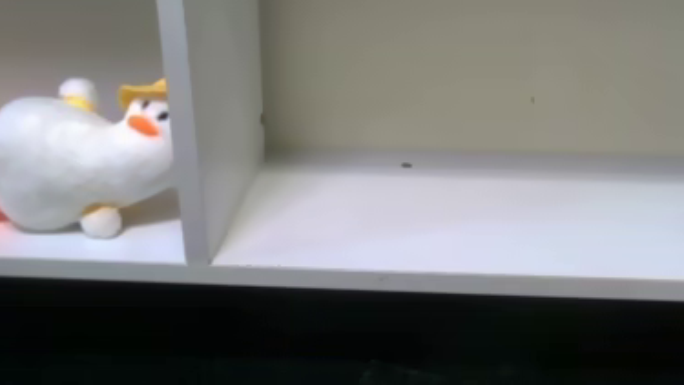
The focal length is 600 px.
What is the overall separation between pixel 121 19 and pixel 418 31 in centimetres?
21.7

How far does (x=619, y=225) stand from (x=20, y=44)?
0.433 m

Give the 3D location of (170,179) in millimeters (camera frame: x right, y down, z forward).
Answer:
(-102, -7, 357)

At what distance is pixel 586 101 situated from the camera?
0.478 metres

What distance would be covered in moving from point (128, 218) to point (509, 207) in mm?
247

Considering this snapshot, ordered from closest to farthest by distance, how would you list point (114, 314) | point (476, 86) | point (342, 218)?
point (342, 218) → point (114, 314) → point (476, 86)

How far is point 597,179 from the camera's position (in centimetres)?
44.4

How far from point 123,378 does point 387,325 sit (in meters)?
0.179

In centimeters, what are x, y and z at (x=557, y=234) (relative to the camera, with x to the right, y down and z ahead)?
(13.1, 2.6, 36.2)

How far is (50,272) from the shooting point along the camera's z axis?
33.0cm

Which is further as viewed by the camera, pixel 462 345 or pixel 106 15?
pixel 106 15

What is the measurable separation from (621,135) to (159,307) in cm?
38.6

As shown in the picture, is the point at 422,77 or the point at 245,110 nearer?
the point at 245,110

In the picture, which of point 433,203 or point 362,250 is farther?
point 433,203

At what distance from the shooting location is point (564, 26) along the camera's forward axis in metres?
0.461

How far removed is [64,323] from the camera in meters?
0.421

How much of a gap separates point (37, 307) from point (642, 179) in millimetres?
462

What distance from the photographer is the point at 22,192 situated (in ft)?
1.119

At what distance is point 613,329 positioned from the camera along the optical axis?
40.8 cm

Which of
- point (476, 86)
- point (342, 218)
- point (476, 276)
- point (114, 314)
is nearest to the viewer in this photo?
point (476, 276)

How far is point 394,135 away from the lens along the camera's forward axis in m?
0.498

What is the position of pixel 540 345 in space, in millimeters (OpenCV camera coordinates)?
(133, 103, 391)

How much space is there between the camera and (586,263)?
326 millimetres
